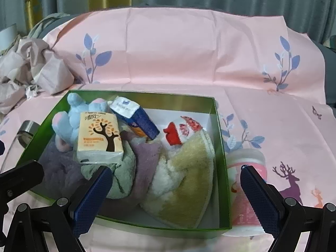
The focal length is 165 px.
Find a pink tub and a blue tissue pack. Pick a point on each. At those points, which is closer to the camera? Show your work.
Pink tub: at (241, 209), depth: about 14.9 cm
Blue tissue pack: at (136, 116), depth: about 20.9 cm
Comparison: 14.9 < 20.9
Closer to the camera: pink tub
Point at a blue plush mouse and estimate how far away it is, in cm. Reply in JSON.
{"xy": [71, 122], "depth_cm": 20.2}
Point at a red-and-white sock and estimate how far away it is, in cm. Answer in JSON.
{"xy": [181, 130], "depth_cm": 23.0}
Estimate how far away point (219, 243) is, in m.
0.158
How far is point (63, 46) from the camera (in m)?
0.369
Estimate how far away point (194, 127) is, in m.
0.229
